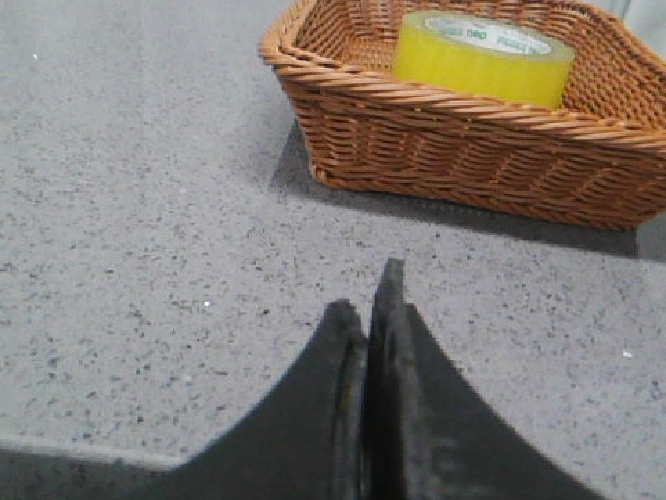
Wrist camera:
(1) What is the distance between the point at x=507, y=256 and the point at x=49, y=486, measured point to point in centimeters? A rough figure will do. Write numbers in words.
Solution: Twenty centimetres
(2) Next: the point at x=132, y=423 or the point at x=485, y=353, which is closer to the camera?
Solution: The point at x=132, y=423
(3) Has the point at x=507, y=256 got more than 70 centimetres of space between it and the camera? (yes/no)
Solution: No
